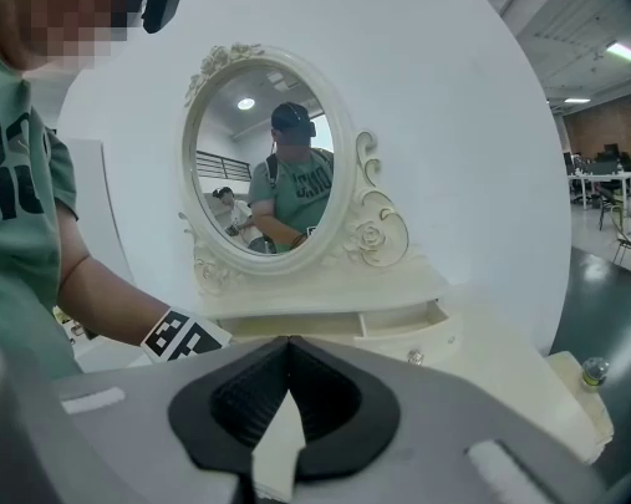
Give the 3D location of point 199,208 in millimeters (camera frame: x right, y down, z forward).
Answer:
(-364, -137, 518)

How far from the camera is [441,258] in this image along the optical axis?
16.30 inches

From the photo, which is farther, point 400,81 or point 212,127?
point 212,127

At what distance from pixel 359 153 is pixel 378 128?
7.7 cm

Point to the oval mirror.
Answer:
[265, 162]

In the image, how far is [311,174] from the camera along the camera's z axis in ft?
1.416

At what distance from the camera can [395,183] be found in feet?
1.279

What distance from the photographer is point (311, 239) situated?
1.502 feet

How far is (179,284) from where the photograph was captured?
2.105 feet

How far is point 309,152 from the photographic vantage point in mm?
418

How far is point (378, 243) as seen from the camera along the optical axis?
1.373 ft

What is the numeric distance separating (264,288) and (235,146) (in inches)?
16.73

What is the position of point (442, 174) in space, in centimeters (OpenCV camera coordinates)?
(28.7, -16.7, 36.8)

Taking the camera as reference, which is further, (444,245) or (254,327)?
(254,327)

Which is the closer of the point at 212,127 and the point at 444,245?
the point at 444,245

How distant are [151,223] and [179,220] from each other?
0.216 meters

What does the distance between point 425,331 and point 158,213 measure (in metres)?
0.862

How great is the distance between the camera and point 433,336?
0.248m
